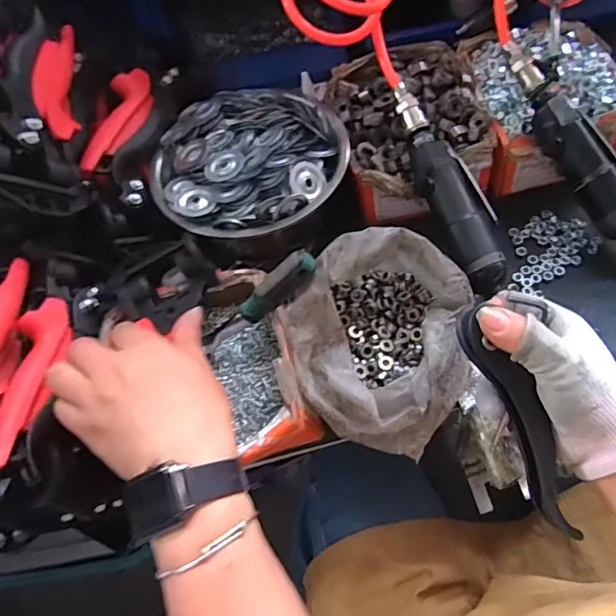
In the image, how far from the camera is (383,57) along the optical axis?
1.506 feet

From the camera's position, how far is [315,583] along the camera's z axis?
0.466m

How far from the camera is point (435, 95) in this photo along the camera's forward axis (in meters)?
0.474

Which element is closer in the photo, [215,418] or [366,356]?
[215,418]

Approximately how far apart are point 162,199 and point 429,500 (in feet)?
1.382

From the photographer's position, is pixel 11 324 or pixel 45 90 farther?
pixel 45 90

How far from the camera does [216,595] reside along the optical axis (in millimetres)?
268

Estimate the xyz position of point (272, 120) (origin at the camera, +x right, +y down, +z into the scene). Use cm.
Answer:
(-2.7, -17.6, 48.8)

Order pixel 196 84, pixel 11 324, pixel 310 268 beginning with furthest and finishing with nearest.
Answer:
pixel 196 84, pixel 11 324, pixel 310 268

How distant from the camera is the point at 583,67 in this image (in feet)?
1.496

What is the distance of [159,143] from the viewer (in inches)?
20.31

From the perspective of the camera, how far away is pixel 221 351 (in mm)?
430

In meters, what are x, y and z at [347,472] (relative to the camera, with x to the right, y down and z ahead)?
(0.048, 0.185, 0.528)

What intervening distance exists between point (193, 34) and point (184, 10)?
126 millimetres

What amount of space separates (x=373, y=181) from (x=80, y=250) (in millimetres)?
263

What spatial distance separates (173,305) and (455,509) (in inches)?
15.76

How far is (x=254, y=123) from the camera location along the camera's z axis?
48.3 cm

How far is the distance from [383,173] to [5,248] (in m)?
0.311

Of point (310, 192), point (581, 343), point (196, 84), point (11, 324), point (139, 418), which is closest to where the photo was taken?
point (581, 343)

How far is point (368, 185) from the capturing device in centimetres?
44.7

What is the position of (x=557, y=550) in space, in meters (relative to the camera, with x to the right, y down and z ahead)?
(0.274, 0.266, 0.478)

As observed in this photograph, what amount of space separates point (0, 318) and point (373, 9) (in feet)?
1.280

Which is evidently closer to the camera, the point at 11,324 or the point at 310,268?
the point at 310,268
